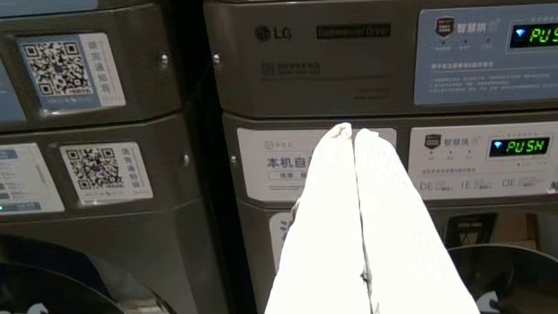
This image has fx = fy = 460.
What distance separates pixel (41, 249) from the camera? [mm] A rough figure will do. Reply in plain English.

The camera depth at pixel (41, 249) is 690 mm.

What is the distance between the camera and pixel (254, 5)? [mm] A rough figure will do. Reply in plain English.

The distance from the camera to pixel (254, 5) is 484 mm.

Measured from the camera, is pixel (233, 226) farther than pixel (38, 61)? (yes/no)

Yes.

How far is pixel (174, 250) from me, looking through this camera? [mm] A rough figure will do. Reply in plain English.

Along the camera's viewing axis, pixel (174, 250) is 686 mm out.

What's the depth of pixel (163, 237) in this frame? [mm] A rough figure will do. Reply in plain English.

Measured from the camera, pixel (163, 237) is 672 mm away.

What depth does the camera see pixel (279, 3) at? [mm] A rough figure will do. Reply in plain English.

In this image, the depth of pixel (279, 3) is roughly 480 mm.

Estimate, in the real 3D scene, the distance from pixel (254, 5) to pixel (174, 250). [mm] A rough figure will do. Reply in plain English.

The segment joining pixel (254, 5) and pixel (174, 250) has a length of 378 mm.

